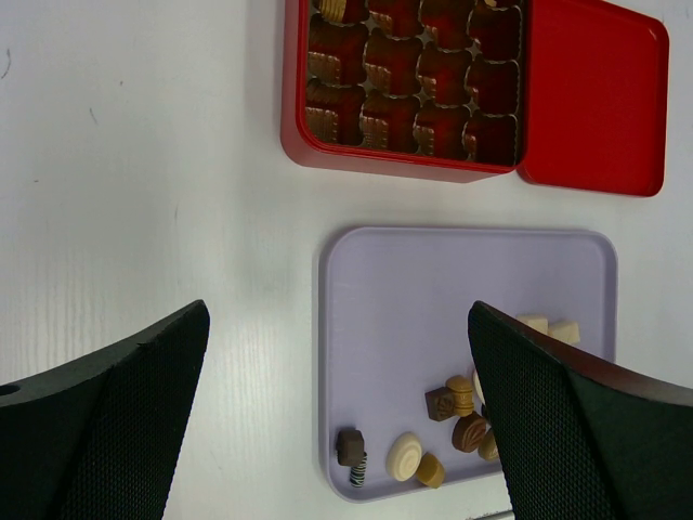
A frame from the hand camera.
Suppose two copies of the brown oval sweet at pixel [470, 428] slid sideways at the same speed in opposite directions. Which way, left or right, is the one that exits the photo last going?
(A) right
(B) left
(B)
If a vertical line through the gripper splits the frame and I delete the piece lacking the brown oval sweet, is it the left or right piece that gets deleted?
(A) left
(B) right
(A)
